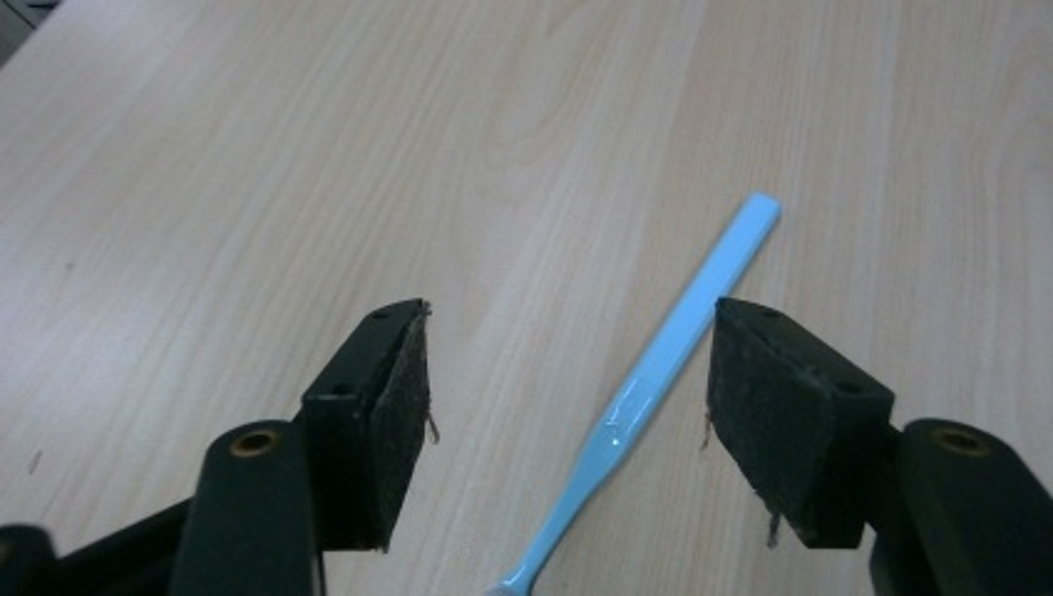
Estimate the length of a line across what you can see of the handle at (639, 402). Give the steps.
Physical span ≈ 1.3 cm
Opposite edges: (618, 389), (652, 410)
Apparent span = √((652 - 618)² + (410 - 389)²) = 40 px
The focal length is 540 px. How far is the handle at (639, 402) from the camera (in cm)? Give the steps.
Depth = focal length × physical span / apparent span = 540 × 1.3 / 40 = 17.6 cm
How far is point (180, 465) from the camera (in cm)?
19.8
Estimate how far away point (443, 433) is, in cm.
18.7
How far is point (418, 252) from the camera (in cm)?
22.0
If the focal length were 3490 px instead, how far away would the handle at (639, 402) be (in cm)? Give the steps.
Depth = focal length × physical span / apparent span = 3490 × 1.3 / 40 = 113.4 cm
